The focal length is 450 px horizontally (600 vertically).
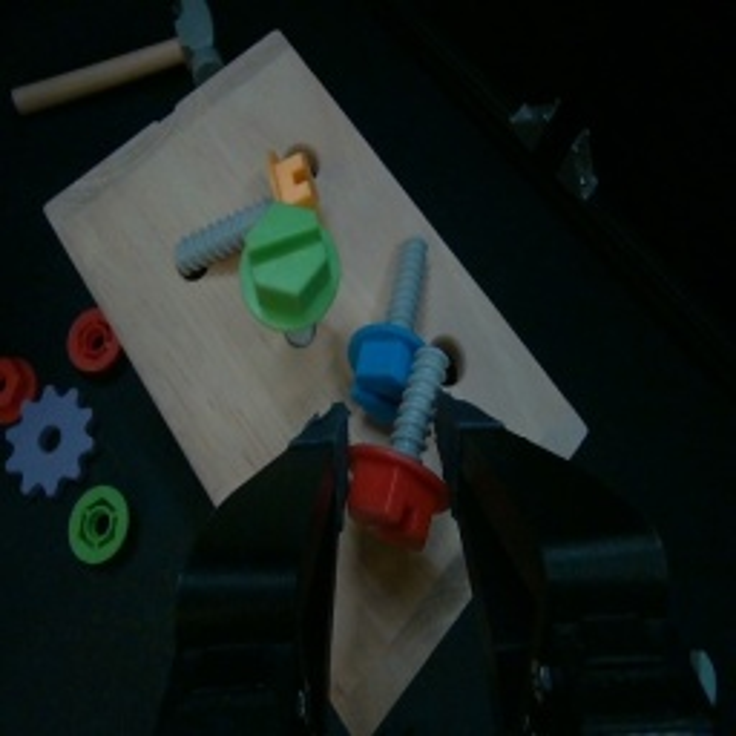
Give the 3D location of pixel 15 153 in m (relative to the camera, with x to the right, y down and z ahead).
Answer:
(-0.252, -0.113, 0.317)

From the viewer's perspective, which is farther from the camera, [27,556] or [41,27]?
[41,27]

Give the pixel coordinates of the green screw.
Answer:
(291, 265)

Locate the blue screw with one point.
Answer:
(389, 369)

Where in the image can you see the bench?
(291, 346)

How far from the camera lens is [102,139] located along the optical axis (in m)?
0.326

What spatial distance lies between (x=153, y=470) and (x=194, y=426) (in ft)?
0.434

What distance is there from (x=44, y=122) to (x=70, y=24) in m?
0.069

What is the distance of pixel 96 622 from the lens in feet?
0.816

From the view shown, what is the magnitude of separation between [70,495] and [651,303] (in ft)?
1.250

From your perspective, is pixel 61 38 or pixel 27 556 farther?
pixel 61 38

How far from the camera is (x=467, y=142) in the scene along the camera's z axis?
33.2 cm

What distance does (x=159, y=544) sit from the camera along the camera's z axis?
0.262m

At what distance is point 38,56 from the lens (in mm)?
336

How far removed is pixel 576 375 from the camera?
11.42 inches

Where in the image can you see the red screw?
(395, 490)

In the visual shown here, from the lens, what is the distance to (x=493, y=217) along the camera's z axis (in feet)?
1.037

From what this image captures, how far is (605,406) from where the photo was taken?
286mm

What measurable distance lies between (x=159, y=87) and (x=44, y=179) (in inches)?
3.75

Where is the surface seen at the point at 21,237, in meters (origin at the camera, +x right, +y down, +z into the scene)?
(-0.235, -0.065, 0.301)
